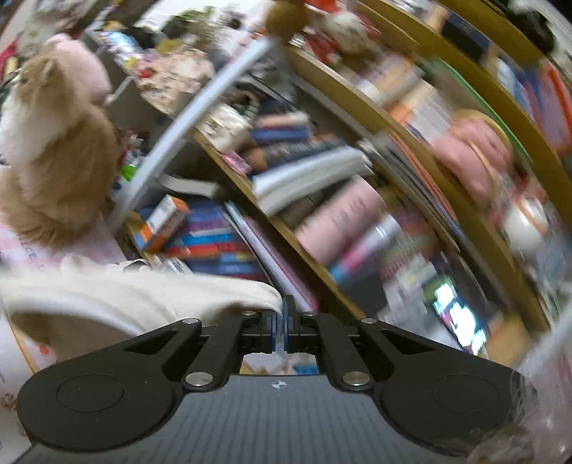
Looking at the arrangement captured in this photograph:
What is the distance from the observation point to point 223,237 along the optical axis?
593 millimetres

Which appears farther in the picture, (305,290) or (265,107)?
(265,107)

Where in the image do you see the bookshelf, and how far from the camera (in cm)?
(358, 171), 44.0 cm

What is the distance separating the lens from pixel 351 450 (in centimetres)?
3.4

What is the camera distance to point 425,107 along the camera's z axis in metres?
0.48

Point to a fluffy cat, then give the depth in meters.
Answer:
(54, 150), 0.330 meters

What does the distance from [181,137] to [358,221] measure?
410 millimetres

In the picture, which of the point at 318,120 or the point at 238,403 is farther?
the point at 318,120

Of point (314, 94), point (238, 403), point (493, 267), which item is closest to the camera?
point (238, 403)

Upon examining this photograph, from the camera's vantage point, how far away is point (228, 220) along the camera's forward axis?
1.840 ft

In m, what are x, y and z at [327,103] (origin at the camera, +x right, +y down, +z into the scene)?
(0.120, -0.321, 0.574)

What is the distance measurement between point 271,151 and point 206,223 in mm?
219

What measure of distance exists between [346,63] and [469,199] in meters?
0.41

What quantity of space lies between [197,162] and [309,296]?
16.62 inches

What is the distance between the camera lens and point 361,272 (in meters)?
0.45

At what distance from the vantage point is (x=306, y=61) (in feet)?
1.59

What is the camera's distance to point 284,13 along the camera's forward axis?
424 millimetres

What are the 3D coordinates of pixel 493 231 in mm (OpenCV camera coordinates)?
(396, -12, 372)

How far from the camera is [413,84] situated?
0.49 m
